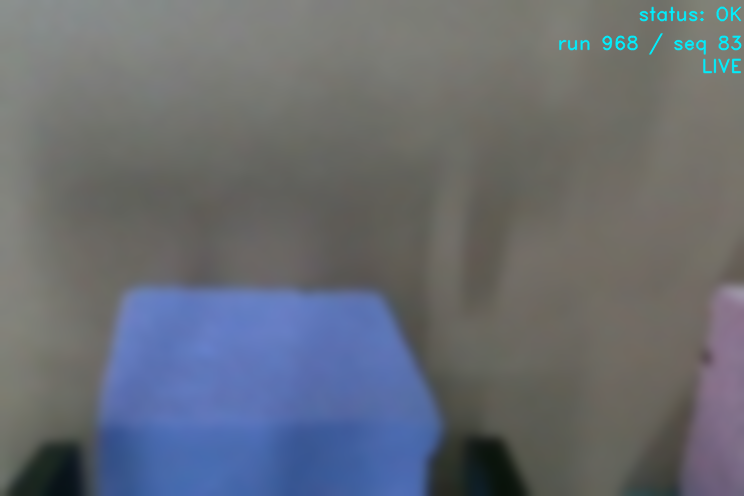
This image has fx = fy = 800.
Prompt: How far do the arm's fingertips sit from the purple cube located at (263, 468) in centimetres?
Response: 3.9

